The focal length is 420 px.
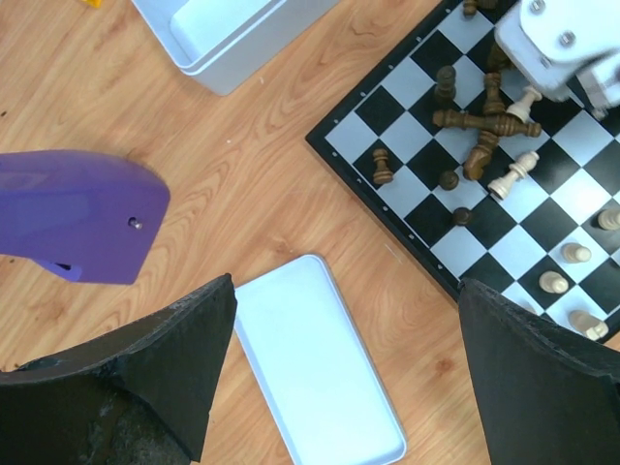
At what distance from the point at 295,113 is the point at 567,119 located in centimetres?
22.5

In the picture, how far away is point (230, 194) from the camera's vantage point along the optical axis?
40.1cm

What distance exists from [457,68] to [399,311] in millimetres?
206

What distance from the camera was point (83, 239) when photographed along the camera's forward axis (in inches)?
13.96

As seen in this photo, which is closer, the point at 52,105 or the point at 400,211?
the point at 400,211

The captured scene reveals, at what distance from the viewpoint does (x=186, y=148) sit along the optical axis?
1.361 ft

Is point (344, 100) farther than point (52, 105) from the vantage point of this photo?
No

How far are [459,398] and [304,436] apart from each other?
0.14 m

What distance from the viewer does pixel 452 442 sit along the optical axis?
0.34 metres

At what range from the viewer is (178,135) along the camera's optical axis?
1.370 ft

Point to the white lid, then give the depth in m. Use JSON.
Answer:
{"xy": [321, 368], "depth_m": 0.369}

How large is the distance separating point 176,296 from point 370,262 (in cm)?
19.1

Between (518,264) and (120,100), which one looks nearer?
(518,264)

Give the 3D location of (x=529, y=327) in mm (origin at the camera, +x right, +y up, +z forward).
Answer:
(52, -23, 94)

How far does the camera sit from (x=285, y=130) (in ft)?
1.27

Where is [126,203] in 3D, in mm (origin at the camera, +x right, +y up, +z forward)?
(-156, 24, 374)

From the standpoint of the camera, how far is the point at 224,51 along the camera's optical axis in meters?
0.35

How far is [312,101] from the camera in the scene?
1.246 feet
